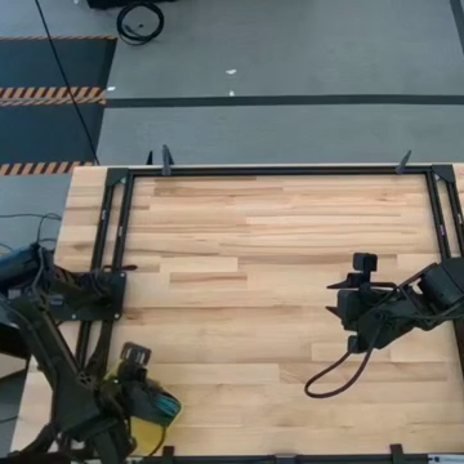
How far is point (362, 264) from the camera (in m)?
0.741
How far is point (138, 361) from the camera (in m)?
0.803
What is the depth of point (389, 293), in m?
0.708
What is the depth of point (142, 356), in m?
0.804
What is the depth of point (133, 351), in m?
0.807
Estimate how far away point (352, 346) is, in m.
0.735
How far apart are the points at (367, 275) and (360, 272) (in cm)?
2.4
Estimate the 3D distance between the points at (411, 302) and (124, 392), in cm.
53.5
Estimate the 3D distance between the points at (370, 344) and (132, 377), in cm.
46.9
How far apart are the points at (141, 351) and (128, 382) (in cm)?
6.1
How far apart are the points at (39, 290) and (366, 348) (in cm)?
55.6
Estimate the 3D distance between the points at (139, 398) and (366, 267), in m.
0.488
